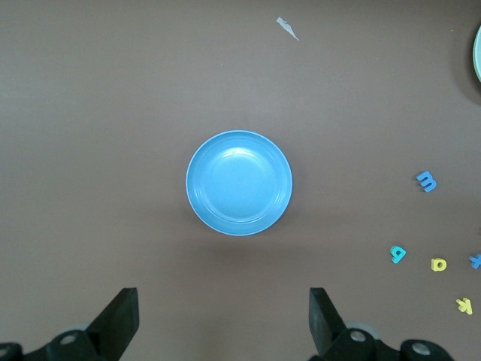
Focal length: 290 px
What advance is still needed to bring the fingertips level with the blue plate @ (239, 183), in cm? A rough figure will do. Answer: 40
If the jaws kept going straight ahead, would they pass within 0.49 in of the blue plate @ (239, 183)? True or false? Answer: false
